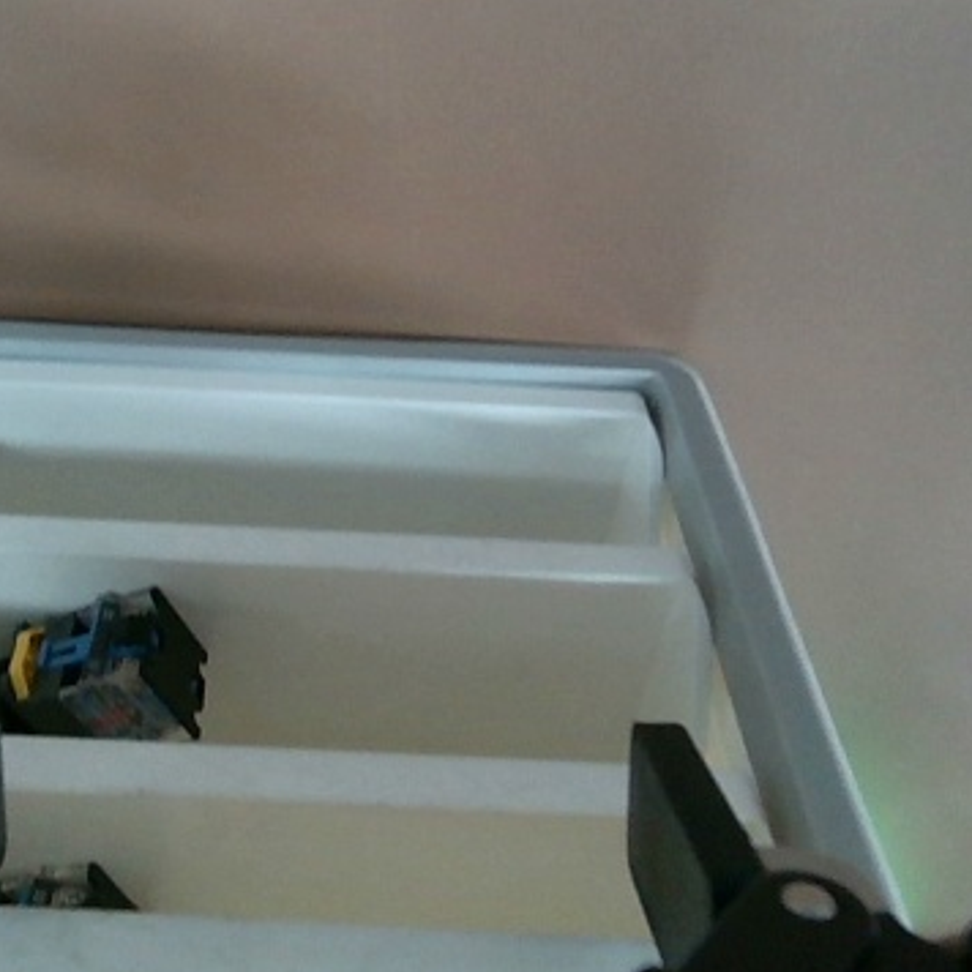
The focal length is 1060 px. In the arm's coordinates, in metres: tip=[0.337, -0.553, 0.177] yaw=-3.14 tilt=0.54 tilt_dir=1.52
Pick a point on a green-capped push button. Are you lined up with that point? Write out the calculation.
Green-capped push button: at (64, 670)
Spot straight below the gripper: (366, 223)
Gap right in the picture ~ -0.076 m
Gap up in the picture ~ -0.075 m
Picture right, in the arm's axes = (cos(yaw), sin(yaw)) = (cos(-3.14), sin(-3.14)) = (-1.000, -0.002)
Picture up, in the arm's axes = (-sin(yaw), cos(yaw)) = (0.002, -1.000)
Move = gap right * picture right + gap up * picture up = -0.076 * (-1.000, -0.002) + (-0.075) * (0.002, -1.000) = (0.076, 0.075) m
Goal = tip + move = (0.337, -0.553) + (0.076, 0.075) = (0.413, -0.478) m
Distance to move = sqrt(0.076**2 + 0.075**2) = 0.107 m
Lined up (within 0.02 m)? 0.107 >= 0.02, so no
